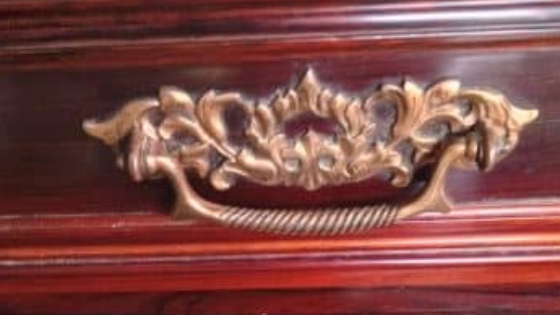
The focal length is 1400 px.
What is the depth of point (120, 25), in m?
0.410
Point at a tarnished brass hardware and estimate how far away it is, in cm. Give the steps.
Location: (314, 146)
Edges: (90, 133), (518, 137)
Apparent size = sqrt((518 - 90)^2 + (137 - 133)^2) = 428 px
True size ≈ 13.3 cm
Depth = focal length * true size / apparent size = 1400 * 13.3 / 428 = 43.5 cm
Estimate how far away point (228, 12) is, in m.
0.406
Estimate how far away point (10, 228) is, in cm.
46.8
